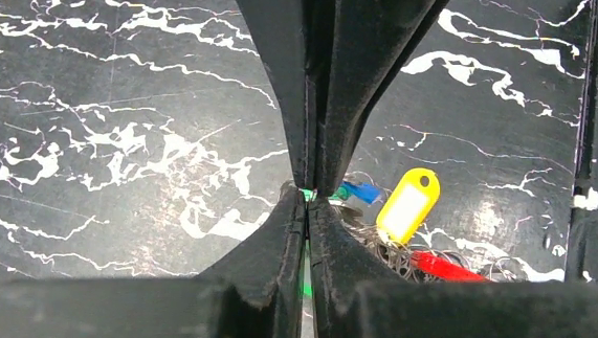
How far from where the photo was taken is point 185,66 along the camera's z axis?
320mm

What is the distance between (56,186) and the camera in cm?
29.0

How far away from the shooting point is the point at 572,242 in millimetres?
252

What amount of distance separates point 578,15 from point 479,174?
153mm

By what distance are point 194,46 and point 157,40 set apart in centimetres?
3.0

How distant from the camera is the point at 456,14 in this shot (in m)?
0.320

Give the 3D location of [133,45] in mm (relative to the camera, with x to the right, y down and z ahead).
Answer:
(-122, -91, 332)

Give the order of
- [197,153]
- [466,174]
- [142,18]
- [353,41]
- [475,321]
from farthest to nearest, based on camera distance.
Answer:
[142,18], [197,153], [466,174], [353,41], [475,321]

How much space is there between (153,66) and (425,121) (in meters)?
0.194

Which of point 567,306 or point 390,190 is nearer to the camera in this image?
point 567,306

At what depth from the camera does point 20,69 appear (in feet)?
1.091

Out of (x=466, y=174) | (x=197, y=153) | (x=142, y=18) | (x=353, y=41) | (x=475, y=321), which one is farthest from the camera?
(x=142, y=18)

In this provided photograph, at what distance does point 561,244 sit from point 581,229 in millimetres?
18

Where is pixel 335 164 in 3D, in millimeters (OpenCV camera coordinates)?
(10, -1, 123)

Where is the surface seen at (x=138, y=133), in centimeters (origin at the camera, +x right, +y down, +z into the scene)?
(-10.5, -2.4, 30.0)

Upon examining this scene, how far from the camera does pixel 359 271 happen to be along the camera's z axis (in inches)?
3.20

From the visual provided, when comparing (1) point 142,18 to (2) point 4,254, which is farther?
(1) point 142,18

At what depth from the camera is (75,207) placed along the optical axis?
283 millimetres

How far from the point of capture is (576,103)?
28.3 centimetres

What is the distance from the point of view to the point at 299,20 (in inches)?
3.32

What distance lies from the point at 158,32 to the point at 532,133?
0.884 feet

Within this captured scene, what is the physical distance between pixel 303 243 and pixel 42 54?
12.60 inches

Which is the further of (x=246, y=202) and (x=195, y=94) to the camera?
(x=195, y=94)
